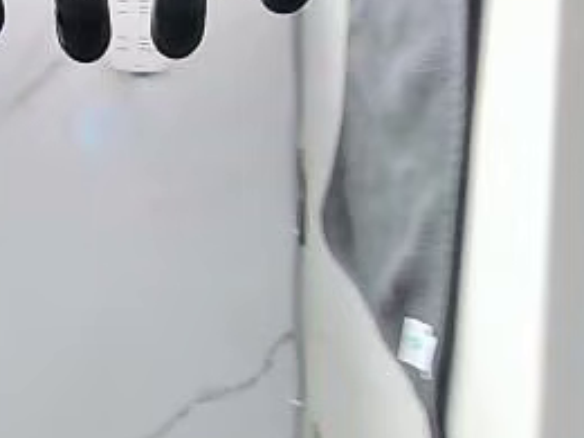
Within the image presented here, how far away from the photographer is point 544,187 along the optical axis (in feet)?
0.967

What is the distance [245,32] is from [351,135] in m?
0.283

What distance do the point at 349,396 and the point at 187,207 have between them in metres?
0.290

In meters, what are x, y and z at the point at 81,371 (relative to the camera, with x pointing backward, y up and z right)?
(-0.855, -0.192, -0.256)

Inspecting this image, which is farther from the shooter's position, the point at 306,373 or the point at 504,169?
the point at 306,373

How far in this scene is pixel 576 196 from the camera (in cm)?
28.1

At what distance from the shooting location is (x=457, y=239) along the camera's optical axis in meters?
0.374

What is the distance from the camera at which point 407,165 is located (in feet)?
1.445

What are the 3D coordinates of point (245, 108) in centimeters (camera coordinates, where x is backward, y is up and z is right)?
(-80.7, 12.2, -5.2)

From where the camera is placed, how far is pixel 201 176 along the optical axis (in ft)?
2.685

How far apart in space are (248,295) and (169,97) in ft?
0.831

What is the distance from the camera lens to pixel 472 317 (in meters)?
0.366

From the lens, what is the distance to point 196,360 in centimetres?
87.5

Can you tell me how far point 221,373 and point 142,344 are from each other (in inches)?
3.99

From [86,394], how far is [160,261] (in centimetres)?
19.4

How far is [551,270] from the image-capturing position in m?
0.291

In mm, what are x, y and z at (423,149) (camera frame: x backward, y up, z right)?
(-412, 38, 69)

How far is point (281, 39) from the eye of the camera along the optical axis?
31.21 inches

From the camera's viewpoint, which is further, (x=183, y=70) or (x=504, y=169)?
(x=183, y=70)

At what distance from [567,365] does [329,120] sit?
16.77 inches
